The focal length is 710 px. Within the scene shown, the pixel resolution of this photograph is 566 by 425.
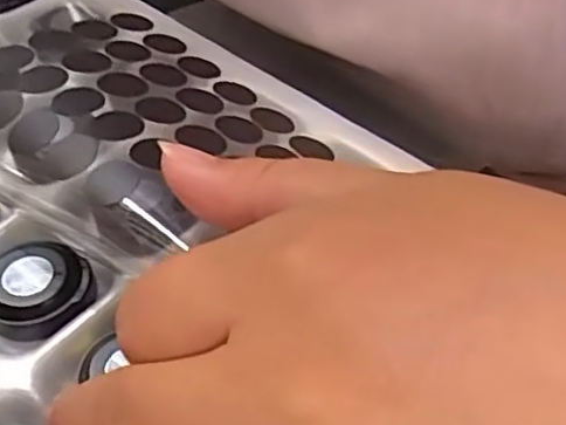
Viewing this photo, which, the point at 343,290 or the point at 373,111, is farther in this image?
the point at 373,111

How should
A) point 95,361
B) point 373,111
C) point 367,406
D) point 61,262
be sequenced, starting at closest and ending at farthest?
1. point 367,406
2. point 95,361
3. point 61,262
4. point 373,111

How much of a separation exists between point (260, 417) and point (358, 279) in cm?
2.7

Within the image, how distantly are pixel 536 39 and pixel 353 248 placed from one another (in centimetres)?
12.9

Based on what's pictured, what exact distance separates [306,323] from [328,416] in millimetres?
15

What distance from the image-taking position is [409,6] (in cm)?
22.8

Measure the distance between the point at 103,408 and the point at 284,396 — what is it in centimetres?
4.4

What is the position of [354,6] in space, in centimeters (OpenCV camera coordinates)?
(2.4, -6.7, 23.7)

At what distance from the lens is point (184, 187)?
158mm

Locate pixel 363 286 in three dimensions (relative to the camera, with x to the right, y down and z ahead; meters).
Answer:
(0.013, 0.012, 0.111)

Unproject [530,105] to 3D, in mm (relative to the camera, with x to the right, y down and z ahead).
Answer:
(83, -35, 234)

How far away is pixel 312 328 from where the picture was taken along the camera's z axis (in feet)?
0.363

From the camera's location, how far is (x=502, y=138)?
0.849ft

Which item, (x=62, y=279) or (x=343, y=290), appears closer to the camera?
(x=343, y=290)

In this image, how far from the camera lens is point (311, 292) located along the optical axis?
11.2 cm

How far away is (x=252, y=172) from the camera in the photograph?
0.154 meters

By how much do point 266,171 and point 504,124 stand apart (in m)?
0.127

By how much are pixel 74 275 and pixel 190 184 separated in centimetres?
6.7

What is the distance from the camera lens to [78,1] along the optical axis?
0.985ft

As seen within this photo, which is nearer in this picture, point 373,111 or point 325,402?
point 325,402

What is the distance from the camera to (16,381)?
0.610ft

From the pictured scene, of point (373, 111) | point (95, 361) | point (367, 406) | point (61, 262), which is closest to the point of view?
point (367, 406)

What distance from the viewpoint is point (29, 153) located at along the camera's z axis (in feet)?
0.808
